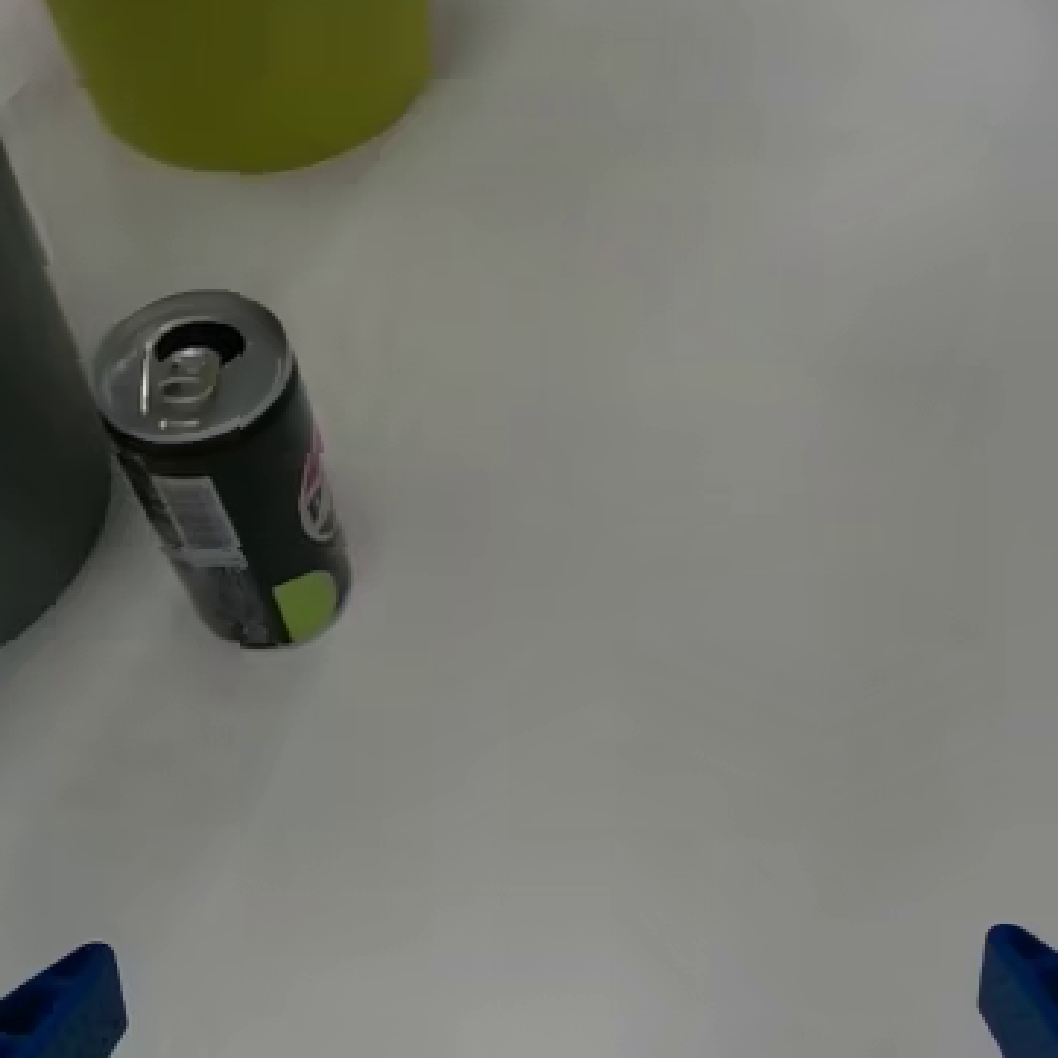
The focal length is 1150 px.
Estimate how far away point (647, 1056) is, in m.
0.304
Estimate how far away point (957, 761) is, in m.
0.346
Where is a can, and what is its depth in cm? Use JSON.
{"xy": [217, 428], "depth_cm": 28.5}
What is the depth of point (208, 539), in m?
0.316
